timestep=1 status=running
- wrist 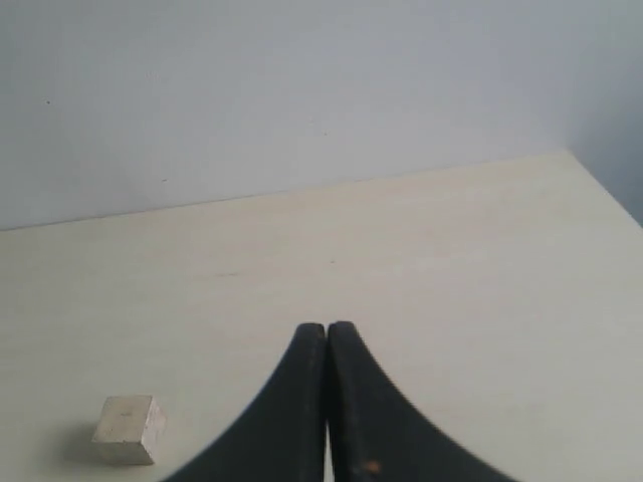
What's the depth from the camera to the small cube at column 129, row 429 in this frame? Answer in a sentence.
It's 385 millimeters away.
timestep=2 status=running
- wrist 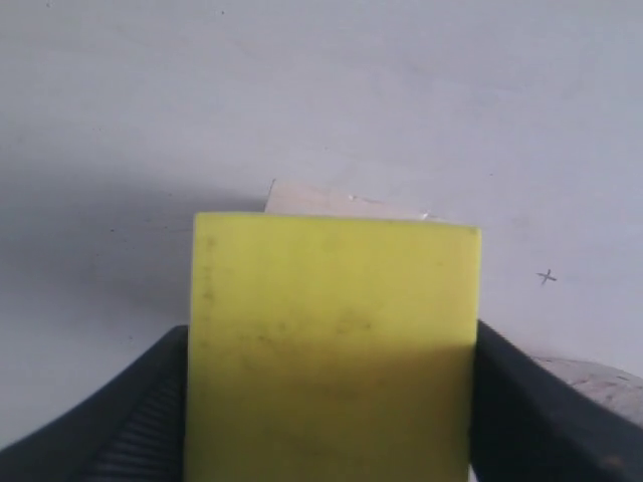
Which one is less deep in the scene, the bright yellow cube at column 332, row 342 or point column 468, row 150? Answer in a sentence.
The bright yellow cube at column 332, row 342 is nearer.
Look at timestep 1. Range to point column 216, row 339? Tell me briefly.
489 millimeters from the camera.
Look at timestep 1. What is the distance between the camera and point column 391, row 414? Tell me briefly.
Around 77 millimeters.
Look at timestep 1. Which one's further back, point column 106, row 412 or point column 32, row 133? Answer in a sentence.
Point column 32, row 133 is the farther one.
